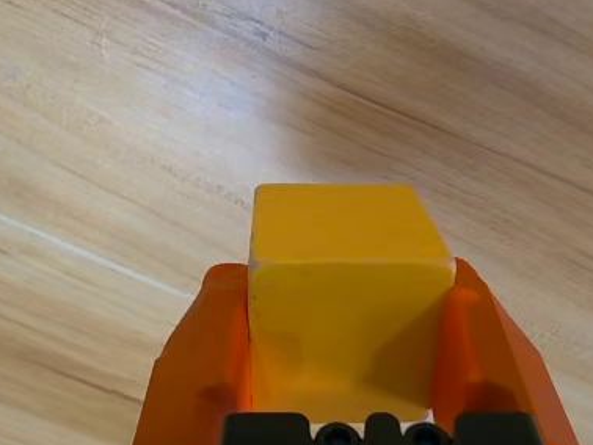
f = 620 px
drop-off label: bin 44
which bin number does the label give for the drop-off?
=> Bin 44
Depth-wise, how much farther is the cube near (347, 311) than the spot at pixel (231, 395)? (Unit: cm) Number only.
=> 2.1
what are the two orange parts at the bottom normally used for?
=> They are gripper fingers, used for grasping and holding objects.
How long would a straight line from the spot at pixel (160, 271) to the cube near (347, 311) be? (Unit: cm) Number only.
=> 12.6
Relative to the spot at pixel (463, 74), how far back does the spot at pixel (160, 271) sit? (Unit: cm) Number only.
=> 4.1
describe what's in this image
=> A yellow block sits between two orange gripper fingers, with a light wood-grain surface behind it.
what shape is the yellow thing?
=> Roughly a cube
